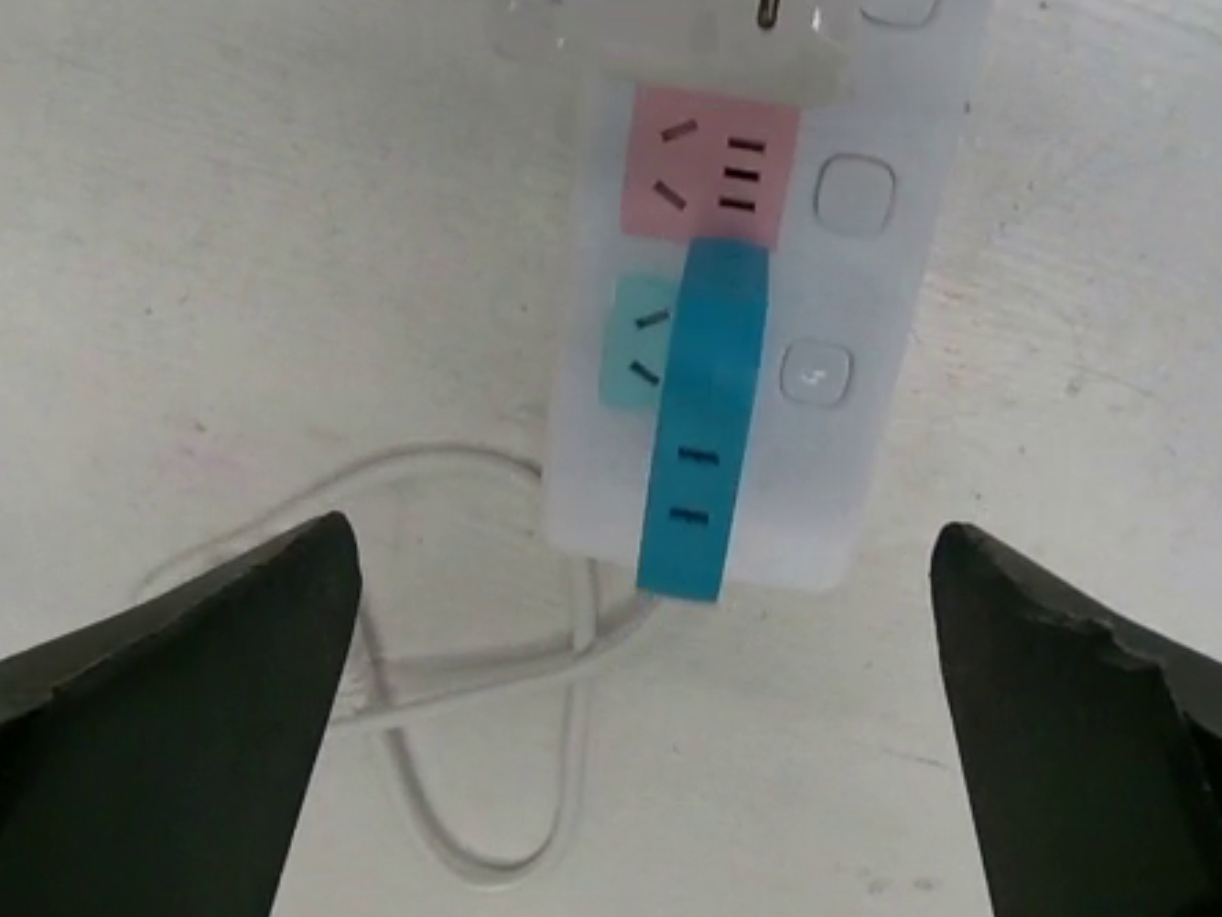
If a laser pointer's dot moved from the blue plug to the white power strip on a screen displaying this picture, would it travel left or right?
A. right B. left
A. right
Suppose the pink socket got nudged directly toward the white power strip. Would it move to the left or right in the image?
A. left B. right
B. right
